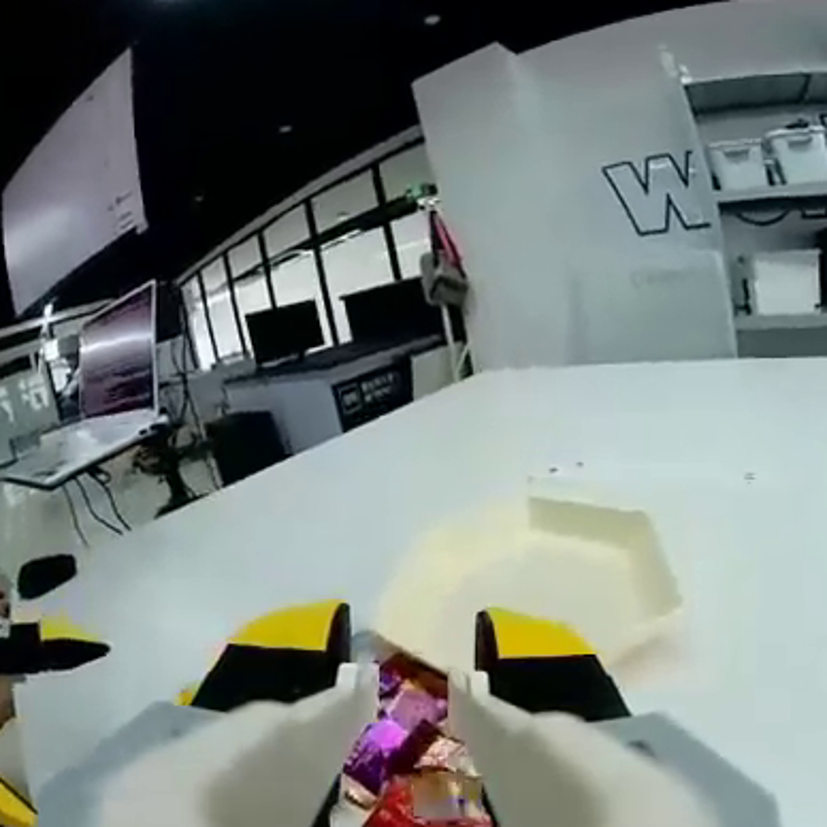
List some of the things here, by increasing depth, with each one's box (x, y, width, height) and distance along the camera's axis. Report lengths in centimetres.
- cream octagonal tray: [375, 477, 307, 192]; 34.2 cm
- black computer monitor: [79, 283, 79, 135]; 73.2 cm
- white storage bin: [708, 139, 59, 53]; 135.6 cm
- black computer monitor: [245, 301, 79, 63]; 296.3 cm
- black computer monitor: [343, 279, 100, 64]; 354.2 cm

